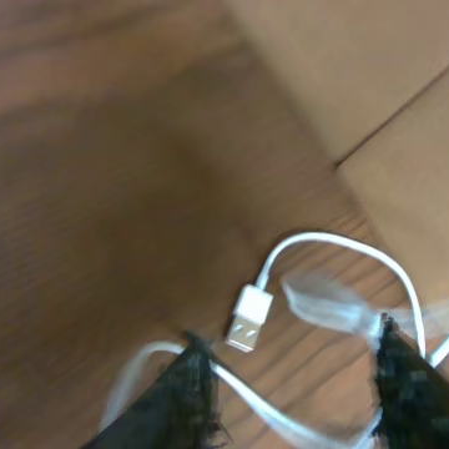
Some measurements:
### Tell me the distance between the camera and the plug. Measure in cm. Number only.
18

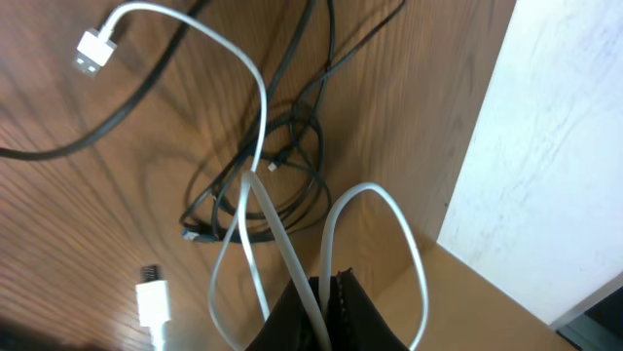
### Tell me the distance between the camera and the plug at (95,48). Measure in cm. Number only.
19

